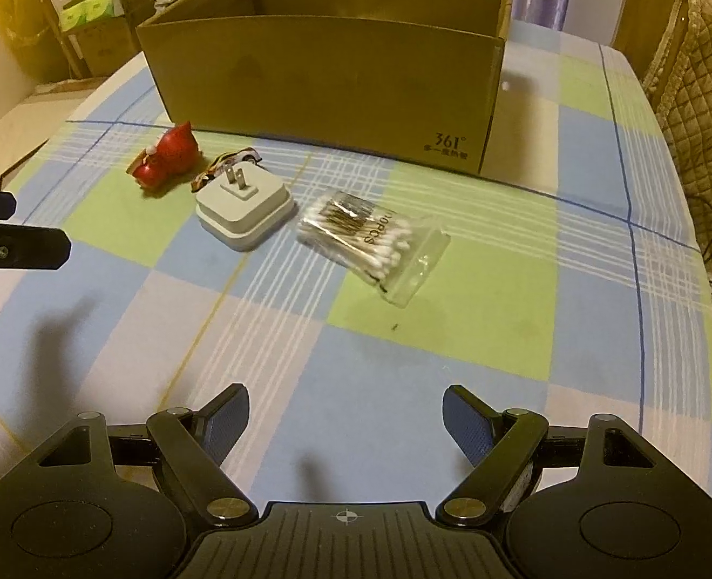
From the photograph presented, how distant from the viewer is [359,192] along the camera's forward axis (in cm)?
32.7

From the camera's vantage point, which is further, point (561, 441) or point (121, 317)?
point (121, 317)

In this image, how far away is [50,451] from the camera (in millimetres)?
61

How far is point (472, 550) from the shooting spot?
4.7cm

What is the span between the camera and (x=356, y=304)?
0.875 feet

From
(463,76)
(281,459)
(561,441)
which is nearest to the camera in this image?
(561,441)

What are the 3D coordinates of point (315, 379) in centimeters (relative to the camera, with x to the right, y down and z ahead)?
(-2.4, 5.4, 23.9)

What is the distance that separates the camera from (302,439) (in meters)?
0.218

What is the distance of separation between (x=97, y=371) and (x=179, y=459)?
0.228 m

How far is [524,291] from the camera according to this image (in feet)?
0.879

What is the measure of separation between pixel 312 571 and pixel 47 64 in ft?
6.315

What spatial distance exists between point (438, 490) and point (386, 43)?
291 mm

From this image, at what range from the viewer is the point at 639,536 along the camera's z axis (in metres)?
0.042

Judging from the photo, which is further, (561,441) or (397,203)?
(397,203)

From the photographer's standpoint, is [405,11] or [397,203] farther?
[405,11]

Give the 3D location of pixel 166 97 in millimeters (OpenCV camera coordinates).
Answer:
(-200, -206, 363)

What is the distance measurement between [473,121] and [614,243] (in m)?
0.155

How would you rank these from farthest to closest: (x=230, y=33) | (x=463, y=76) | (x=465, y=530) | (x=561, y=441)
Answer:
(x=230, y=33) > (x=463, y=76) > (x=561, y=441) > (x=465, y=530)

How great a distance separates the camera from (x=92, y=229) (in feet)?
1.049

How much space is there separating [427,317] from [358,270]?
58 millimetres

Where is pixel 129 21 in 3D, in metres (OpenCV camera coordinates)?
(-0.696, -0.839, 0.909)

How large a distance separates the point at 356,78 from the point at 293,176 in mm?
102

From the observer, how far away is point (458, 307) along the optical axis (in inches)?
10.35
